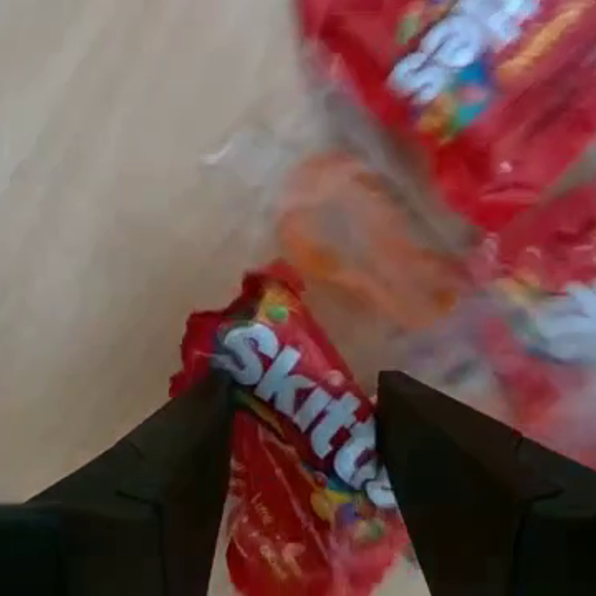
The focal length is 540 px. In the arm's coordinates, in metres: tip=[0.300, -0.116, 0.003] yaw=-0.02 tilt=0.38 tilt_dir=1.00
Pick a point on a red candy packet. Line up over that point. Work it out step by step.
Red candy packet: pixel (297, 447)
Where the gripper would land: (302, 396)
Offset right in the image ≈ -0.004 m
Offset up in the image ≈ -0.007 m
Image right, in the arm's axes = (cos(yaw), sin(yaw)) = (cos(-0.02), sin(-0.02)) = (1.000, -0.020)
Image up, in the arm's axes = (-sin(yaw), cos(yaw)) = (0.020, 1.000)
Move = offset right * image right + offset up * image up = -0.004 * (1.000, -0.020) + (-0.007) * (0.020, 1.000) = (-0.004, -0.007) m
Goal = tip + move = (0.300, -0.116) + (-0.004, -0.007) = (0.296, -0.123) m
Length of the move = sqrt((-0.004)^2 + (-0.007)^2) = 0.008 m
Lined up to begin with (within 0.02 m)? 0.008 < 0.02, so yes
